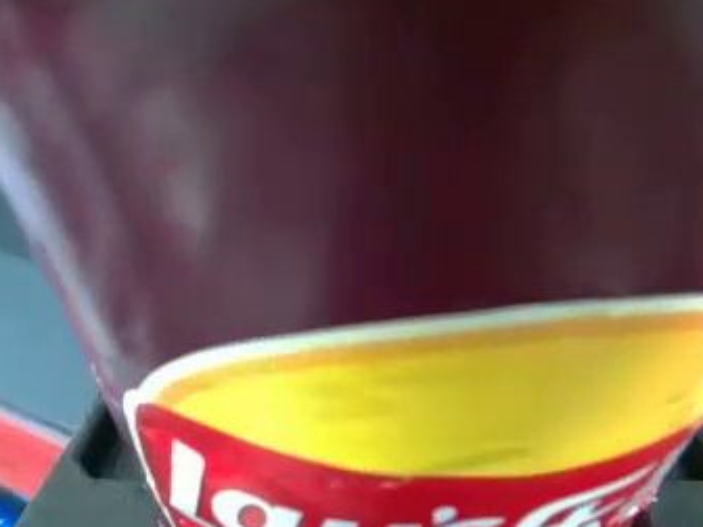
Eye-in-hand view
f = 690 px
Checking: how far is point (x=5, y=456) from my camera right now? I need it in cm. About 40.8 cm
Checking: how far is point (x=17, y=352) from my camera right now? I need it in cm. About 43.4 cm
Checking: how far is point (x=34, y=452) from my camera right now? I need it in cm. About 39.5 cm
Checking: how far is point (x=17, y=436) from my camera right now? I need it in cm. About 39.7 cm
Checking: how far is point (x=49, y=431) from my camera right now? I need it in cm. About 38.7 cm
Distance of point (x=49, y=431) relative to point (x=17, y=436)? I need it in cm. About 2.6 cm
